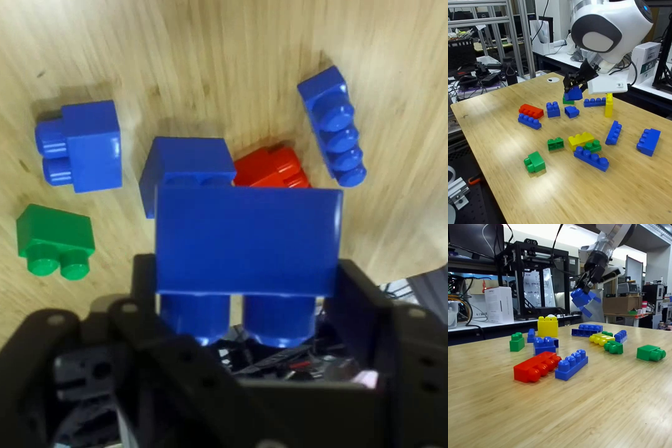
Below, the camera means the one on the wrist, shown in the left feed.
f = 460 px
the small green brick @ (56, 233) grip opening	6.8 centimetres
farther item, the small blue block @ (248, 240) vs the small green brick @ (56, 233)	The small green brick
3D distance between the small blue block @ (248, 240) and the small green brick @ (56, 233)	28.1 centimetres
